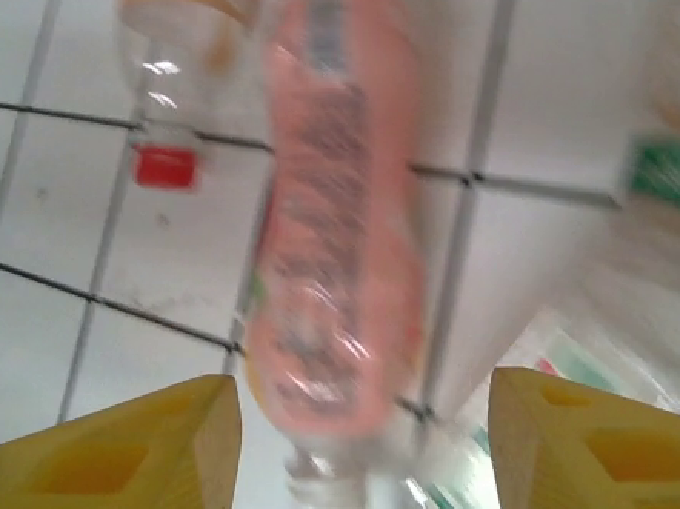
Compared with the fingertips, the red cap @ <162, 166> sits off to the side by 8.9 cm left.
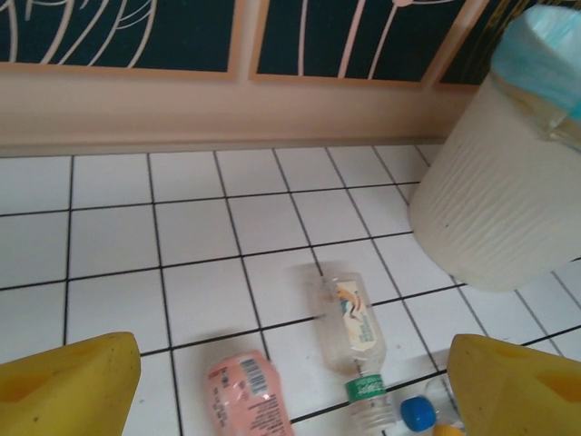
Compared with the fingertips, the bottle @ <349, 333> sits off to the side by 6.1 cm right.
